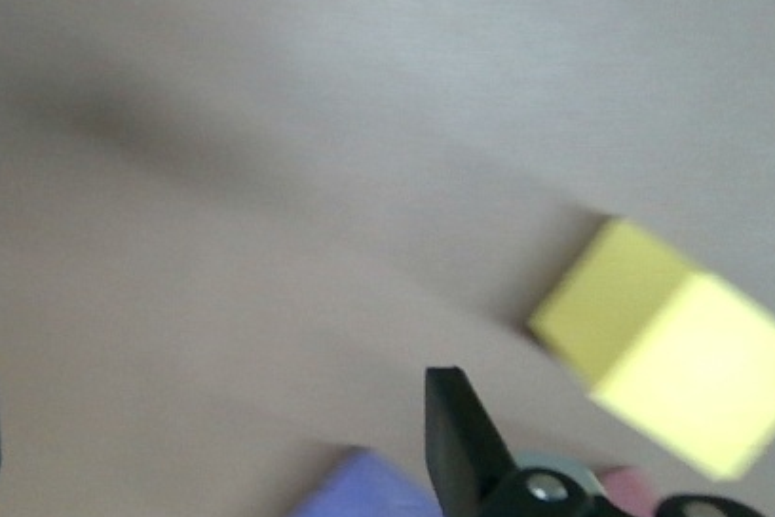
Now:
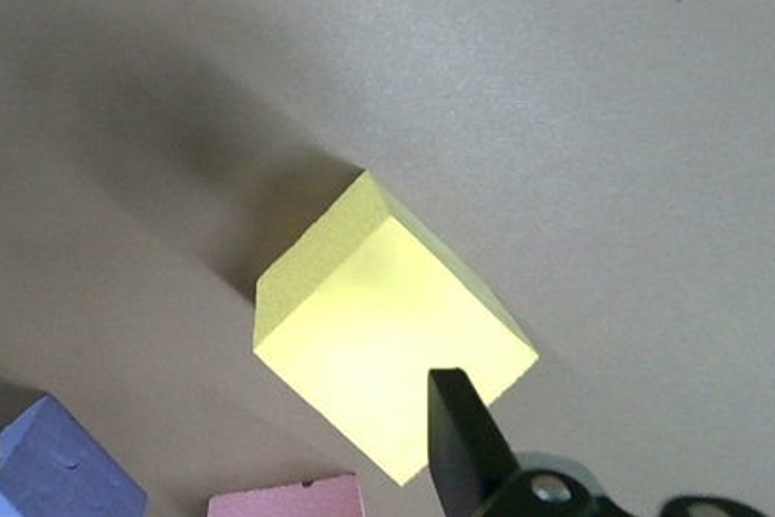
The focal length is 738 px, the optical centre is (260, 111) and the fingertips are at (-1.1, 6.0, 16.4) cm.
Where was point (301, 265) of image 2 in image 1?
[597, 306]
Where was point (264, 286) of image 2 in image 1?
[554, 323]
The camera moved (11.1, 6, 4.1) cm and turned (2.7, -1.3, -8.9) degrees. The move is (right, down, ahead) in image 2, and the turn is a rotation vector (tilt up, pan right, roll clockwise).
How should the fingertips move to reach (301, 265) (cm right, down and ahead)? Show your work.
In image 1: (597, 306)
Lens distortion: small
Corrected for the turn = (597, 306) rotated by (-2.7, 1.3, 8.9) degrees = (585, 399)
Parallax in x = 585 - 301 = 284 px
Pixels from centre = 585 - 260 = 325 px
Depth = (focal length × move right - pixels from centre × move ahead) / parallax = (738 × 11.1 - 325 × 4.1) / 284 = (8191.8 - 1332.5) / 284 = 6859.3 / 284 = 24.2 cm
Right of the camera = (x - centre x) × depth / focal length = (301 - 260) × 24.2 / 738 = 1.3 cm
Down from the camera = (y - centre y) × depth / focal length = (265 - 111) × 24.2 / 738 = 5.0 cm
From the fingertips = (right, down, depth) - fingertips = (1.3, 5.0, 24.2) - (-1.1, 6.0, 16.4) = (2.4, -1.0, 7.8) cm
Between the fingers? no
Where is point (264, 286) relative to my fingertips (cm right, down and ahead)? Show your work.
In image 1: (554, 323)
Lens distortion: small
Corrected for the turn = (554, 323) rotated by (-2.7, 1.3, 8.9) degrees = (538, 409)
Parallax in x = 538 - 264 = 274 px
Pixels from centre = 538 - 260 = 278 px
Depth = (focal length × move right - pixels from centre × move ahead) / parallax = (738 × 11.1 - 278 × 4.1) / 274 = (8191.8 - 1139.8) / 274 = 7052 / 274 = 25.7 cm
Right of the camera = (x - centre x) × depth / focal length = (264 - 260) × 25.7 / 738 = 0.1 cm
Down from the camera = (y - centre y) × depth / focal length = (286 - 111) × 25.7 / 738 = 6.1 cm
From the fingertips = (right, down, depth) - fingertips = (0.1, 6.1, 25.7) - (-1.1, 6.0, 16.4) = (1.2, 0.1, 9.3) cm
Between the fingers? no
